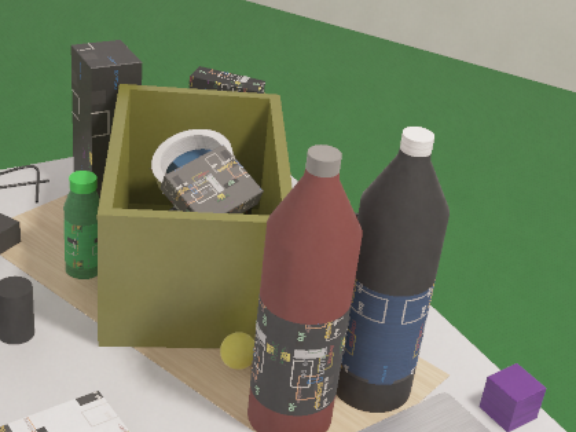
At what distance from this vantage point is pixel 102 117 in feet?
4.17

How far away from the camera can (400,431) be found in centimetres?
101.0

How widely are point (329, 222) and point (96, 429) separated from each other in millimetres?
314

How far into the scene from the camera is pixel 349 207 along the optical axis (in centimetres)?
89.1

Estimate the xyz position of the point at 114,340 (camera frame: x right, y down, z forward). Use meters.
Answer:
(-0.187, 0.135, 1.094)

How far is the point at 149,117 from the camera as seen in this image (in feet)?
4.16

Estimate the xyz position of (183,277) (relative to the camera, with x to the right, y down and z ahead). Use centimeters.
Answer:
(-10.9, 6.4, 105.4)

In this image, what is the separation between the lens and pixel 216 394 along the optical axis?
3.443 ft

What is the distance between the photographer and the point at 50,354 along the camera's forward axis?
108.0cm

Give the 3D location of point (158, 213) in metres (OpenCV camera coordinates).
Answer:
(-0.130, -0.002, 1.017)

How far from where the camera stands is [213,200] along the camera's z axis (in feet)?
3.60

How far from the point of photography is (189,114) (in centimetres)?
127.0

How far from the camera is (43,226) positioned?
127.8cm
